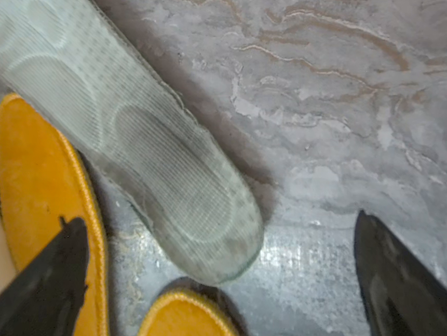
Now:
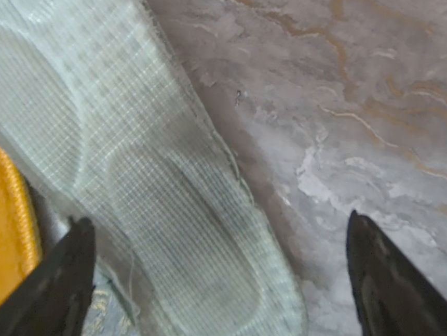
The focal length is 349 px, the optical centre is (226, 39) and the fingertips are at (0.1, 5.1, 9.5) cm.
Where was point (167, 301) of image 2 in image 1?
[172, 216]
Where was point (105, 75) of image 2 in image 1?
[98, 66]
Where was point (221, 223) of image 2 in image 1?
[189, 148]
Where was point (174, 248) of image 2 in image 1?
[164, 173]
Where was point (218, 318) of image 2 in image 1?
[206, 222]
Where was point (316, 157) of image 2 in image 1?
[240, 84]
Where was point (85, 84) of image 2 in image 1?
[90, 75]
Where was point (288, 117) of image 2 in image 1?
[213, 61]
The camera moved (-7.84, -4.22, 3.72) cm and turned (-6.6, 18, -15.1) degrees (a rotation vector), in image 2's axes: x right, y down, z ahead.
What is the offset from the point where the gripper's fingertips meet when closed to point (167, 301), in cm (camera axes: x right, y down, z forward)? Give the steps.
Same point in image 1: (172, 216)
Lens distortion: small
Corrected for the turn = (172, 216) rotated by (6.6, -18, 15.1) degrees = (12, 150)
Shift in x = 12 - 167 = -155 px
Pixels from centre = 12 - 226 = -214 px
Depth = (focal length · move right - pixels from centre · move ahead) / shift = (349 · (-7.84) - (-214) · 3.72) / (-155) = (-2736.16 - (-796.08)) / (-155) = -1940.08 / (-155) = 12.5 cm
Right of the camera ≈ -2.1 cm
Down from the camera ≈ 8.8 cm
Offset = (right, down, depth) - fingertips = (-2.1, 8.8, 12.5) - (0.1, 5.1, 9.5) = (-2.2, 3.7, 3.0) cm
Between the fingers? no
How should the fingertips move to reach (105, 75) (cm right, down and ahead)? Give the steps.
Same point in image 1: (98, 66)
Lens distortion: small
Corrected for the turn = (98, 66) rotated by (6.6, -18, 15.1) degrees = (-45, -30)
Shift in x = -45 - 105 = -150 px
Pixels from centre = -45 - 226 = -271 px
Depth = (focal length · move right - pixels from centre · move ahead) / shift = (349 · (-7.84) - (-271) · 3.72) / (-150) = (-2736.16 - (-1008.12)) / (-150) = -1728.04 / (-150) = 11.5 cm
Right of the camera = (x - centre x) · depth / focal length = (105 - 226) · 11.5 / 349 = -4.0 cm
Down from the camera = (y - centre y) · depth / focal length = (75 - 39) · 11.5 / 349 = 1.2 cm
Offset = (right, down, depth) - fingertips = (-4.0, 1.2, 11.5) - (0.1, 5.1, 9.5) = (-4.1, -3.9, 2.0) cm
Between the fingers? no
